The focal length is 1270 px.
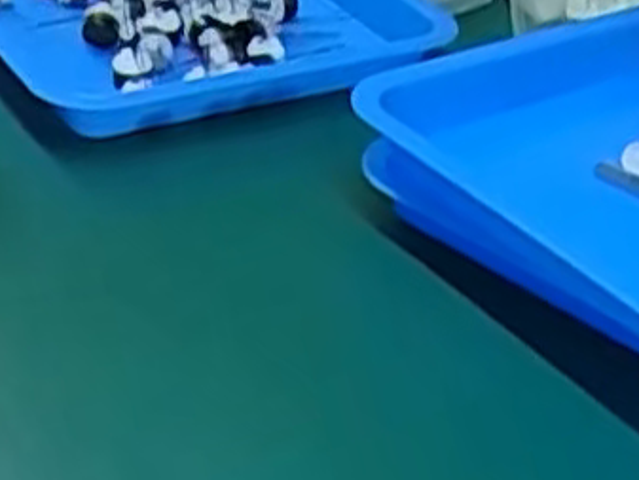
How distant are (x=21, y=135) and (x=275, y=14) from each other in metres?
0.21

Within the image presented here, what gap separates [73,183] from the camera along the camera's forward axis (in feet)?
2.03

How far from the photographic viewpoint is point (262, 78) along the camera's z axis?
2.302 ft

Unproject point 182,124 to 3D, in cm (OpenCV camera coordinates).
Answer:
(-7.4, -6.2, 69.1)

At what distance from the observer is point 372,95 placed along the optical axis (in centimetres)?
62.1

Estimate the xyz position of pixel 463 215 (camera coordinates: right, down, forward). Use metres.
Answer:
(0.067, -0.011, 0.591)

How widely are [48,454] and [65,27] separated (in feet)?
1.14

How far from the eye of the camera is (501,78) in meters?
0.67

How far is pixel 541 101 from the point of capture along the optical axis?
0.68m

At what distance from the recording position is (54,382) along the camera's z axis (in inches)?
19.56

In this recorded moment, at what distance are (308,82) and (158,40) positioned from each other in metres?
0.09

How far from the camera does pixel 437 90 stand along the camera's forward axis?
642 mm

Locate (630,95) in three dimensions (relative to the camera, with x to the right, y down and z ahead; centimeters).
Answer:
(17.4, -8.1, 71.6)

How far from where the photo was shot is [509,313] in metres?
0.59

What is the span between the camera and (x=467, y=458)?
0.49 metres

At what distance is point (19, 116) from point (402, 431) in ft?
0.92
